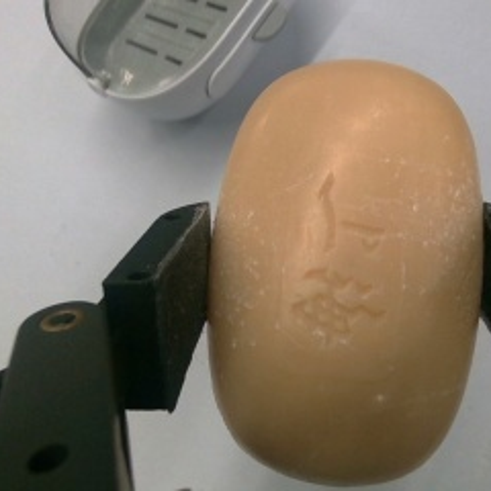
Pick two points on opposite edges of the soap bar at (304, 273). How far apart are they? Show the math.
Actual span: about 5.6 cm
Opposite edges: (209, 273), (479, 273)
Apparent span = 479 - 209 = 270 px
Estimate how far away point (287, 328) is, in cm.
8.0
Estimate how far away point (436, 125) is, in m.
0.089
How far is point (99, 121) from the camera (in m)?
0.245
